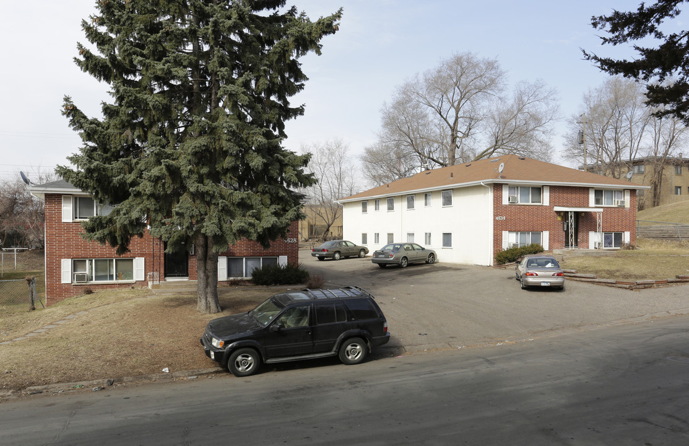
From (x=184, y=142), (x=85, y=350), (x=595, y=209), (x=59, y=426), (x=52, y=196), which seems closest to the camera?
(x=59, y=426)

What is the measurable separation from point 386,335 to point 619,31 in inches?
290

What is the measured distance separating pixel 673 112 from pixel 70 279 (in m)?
21.8

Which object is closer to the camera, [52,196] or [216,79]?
[216,79]

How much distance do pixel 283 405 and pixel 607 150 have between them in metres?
64.1

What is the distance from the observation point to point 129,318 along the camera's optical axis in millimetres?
13125

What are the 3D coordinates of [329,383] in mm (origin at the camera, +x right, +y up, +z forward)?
(-270, -2919, 8344)

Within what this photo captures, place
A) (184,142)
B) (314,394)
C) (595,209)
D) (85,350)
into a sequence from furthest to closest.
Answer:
(595,209), (184,142), (85,350), (314,394)

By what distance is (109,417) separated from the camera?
6.64m

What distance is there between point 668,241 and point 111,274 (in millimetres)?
39684

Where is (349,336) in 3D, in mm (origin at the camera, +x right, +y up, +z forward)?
(105, -2406, 9781)

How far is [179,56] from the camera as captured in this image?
1248 centimetres

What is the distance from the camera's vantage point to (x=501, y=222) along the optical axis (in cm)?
2777

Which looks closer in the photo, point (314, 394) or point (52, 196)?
point (314, 394)

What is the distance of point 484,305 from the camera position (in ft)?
54.0

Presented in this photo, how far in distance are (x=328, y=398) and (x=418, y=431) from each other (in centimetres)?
192

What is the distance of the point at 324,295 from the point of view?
405 inches

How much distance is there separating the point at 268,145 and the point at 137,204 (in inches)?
154

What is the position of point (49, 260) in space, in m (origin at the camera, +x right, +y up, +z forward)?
(-12.80, -1.62, 19.91)

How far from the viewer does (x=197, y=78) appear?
44.1 feet

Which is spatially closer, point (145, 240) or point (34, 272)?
point (145, 240)

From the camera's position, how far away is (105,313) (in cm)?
1396

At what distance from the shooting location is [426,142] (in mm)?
53250
